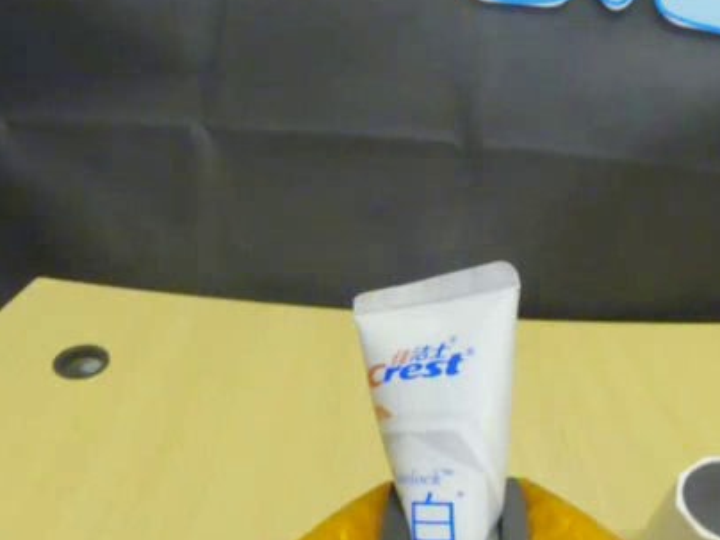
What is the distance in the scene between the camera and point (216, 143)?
0.686 m

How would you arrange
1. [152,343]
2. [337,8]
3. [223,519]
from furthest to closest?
[337,8] > [152,343] > [223,519]

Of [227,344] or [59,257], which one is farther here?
[59,257]

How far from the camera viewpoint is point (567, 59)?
1.994 feet

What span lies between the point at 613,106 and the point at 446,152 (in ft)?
0.733

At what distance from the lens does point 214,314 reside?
61.7 cm

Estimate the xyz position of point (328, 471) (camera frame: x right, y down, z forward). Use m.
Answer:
(-0.028, 0.174, 0.405)

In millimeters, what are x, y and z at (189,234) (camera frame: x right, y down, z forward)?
(-229, -51, 730)

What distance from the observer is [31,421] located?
1.344 feet

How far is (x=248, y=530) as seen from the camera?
34.4 cm

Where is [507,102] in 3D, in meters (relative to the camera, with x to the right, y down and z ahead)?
(0.174, -0.231, 0.638)

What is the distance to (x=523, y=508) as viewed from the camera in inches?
4.73

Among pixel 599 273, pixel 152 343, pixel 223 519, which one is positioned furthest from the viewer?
pixel 599 273

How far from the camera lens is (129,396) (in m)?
0.463

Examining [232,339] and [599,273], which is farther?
[599,273]

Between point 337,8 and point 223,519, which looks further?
point 337,8

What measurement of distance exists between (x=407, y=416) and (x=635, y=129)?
2.134 ft

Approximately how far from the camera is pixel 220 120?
675mm

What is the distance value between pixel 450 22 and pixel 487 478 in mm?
635

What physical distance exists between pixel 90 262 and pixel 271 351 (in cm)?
37.7

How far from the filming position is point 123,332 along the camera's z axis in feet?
1.842

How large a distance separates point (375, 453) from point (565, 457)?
0.156 m

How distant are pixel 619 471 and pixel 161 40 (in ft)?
2.440
